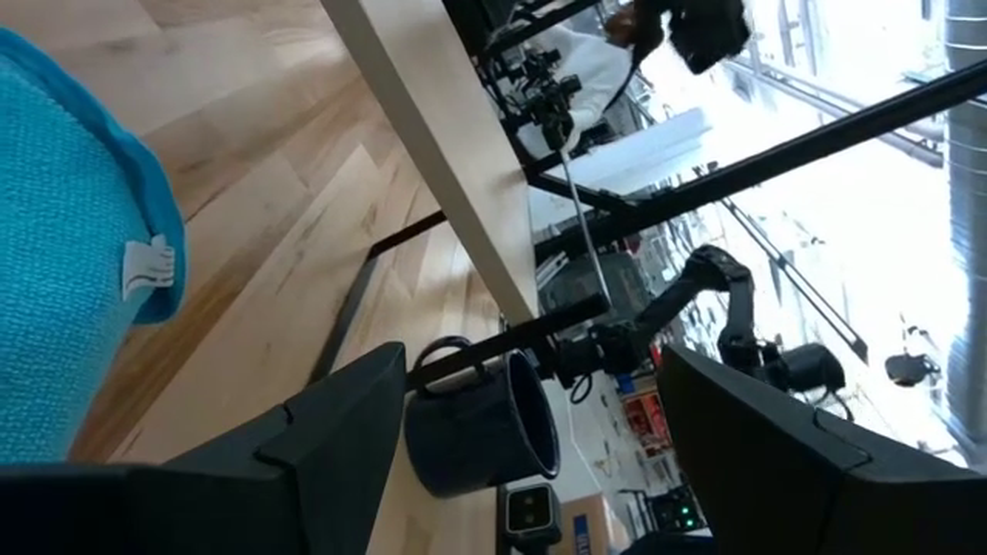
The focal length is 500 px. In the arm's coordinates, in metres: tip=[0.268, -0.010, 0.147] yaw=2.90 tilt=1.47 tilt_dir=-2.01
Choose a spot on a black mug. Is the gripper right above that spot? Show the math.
Black mug: pixel (477, 421)
Going straight down, the gripper lands: below the image
Gap right in the image ≈ 0.173 m
Gap up in the image ≈ 0.168 m
Image right, in the arm's axes = (cos(yaw), sin(yaw)) = (cos(2.90), sin(2.90)) = (-0.971, 0.239)
Image up, in the arm's axes = (-sin(yaw), cos(yaw)) = (-0.239, -0.971)
Move = gap right × image right + gap up × image up = 0.173 × (-0.971, 0.239) + 0.168 × (-0.239, -0.971) = (-0.208, -0.122) m
New position = tip + move = (0.268, -0.010) + (-0.208, -0.122) = (0.060, -0.132) m
Distance to move = √((-0.208)² + (-0.122)²) = 0.241 m
Lined up (within 0.02 m)? 0.241 ≥ 0.02, so no
